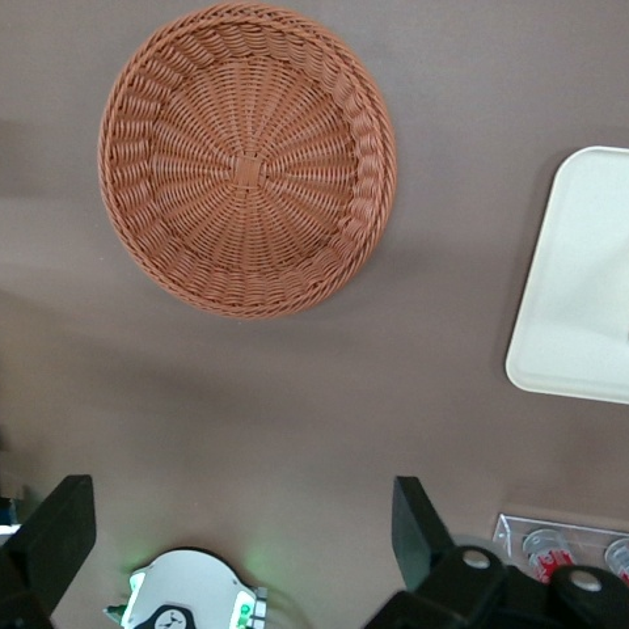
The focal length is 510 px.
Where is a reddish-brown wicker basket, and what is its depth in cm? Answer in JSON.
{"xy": [248, 143], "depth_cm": 52.2}
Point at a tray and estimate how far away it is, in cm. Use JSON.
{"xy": [615, 197], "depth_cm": 50.1}
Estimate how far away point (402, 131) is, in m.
0.508
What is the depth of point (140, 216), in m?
0.542
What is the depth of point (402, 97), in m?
0.498
